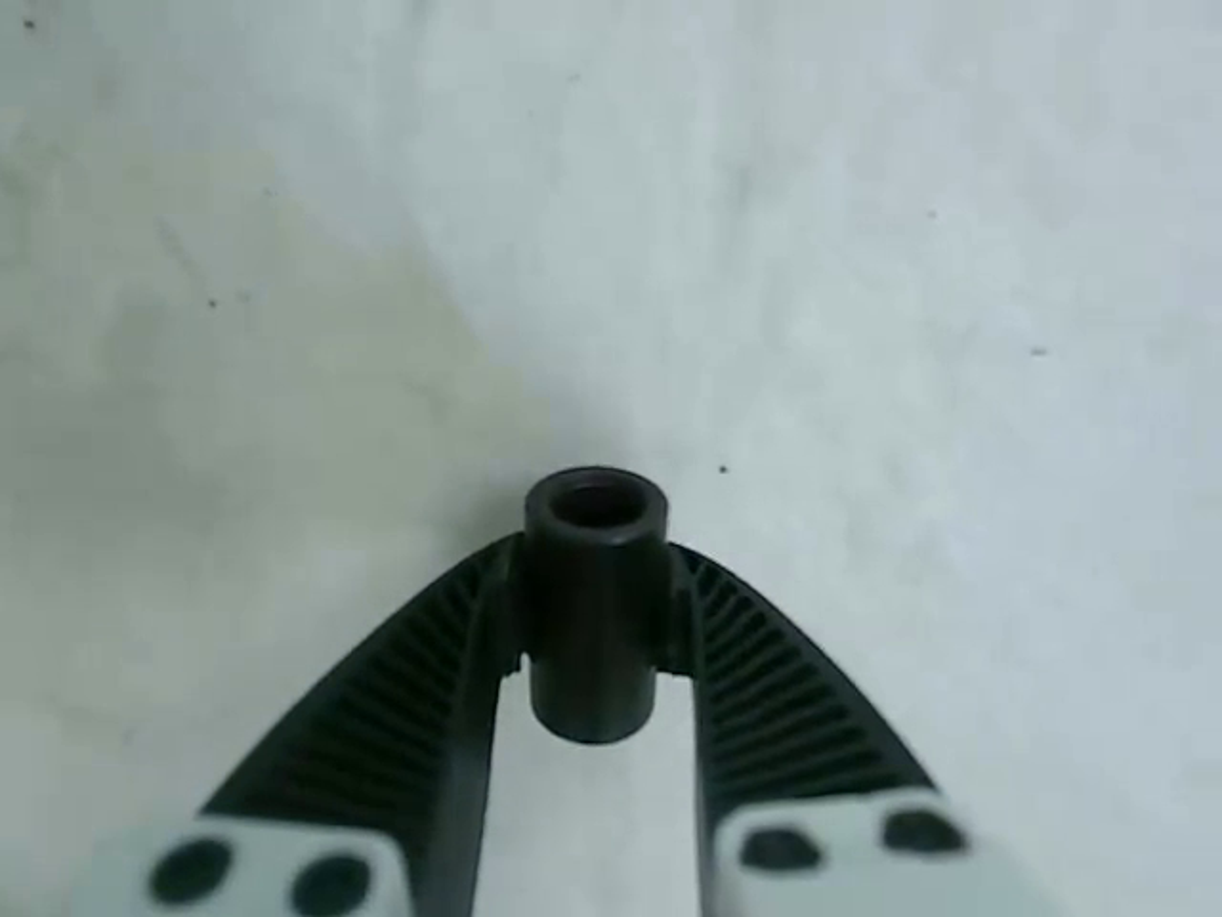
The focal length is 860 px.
The estimated width of the upright black sleeve at (x=596, y=612) is 1 in.
The upright black sleeve at (x=596, y=612) is at a depth of 5 in.
